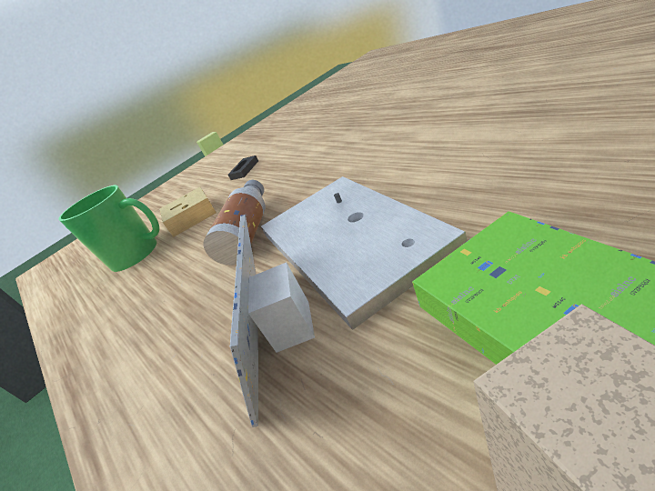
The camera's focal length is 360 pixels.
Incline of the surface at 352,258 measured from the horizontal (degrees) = 0
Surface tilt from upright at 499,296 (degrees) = 90
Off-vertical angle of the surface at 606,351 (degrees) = 90
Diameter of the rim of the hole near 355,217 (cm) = 2
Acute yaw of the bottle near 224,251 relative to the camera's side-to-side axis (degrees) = 85
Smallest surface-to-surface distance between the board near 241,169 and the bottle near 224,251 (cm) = 14
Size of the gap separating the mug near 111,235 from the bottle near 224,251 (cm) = 11
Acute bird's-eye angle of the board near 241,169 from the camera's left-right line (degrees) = 72
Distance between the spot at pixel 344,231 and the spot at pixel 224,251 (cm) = 15
